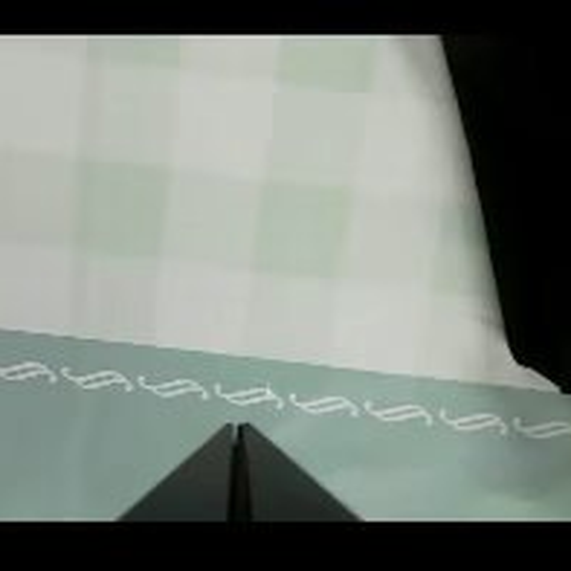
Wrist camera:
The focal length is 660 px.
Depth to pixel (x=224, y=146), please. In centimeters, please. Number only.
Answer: 28.8
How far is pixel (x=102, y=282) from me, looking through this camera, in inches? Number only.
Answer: 11.7
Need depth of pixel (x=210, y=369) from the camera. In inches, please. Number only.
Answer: 12.1
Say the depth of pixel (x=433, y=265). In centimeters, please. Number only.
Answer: 30.5
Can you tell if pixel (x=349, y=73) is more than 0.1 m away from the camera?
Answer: Yes
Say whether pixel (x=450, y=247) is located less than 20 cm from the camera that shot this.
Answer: No
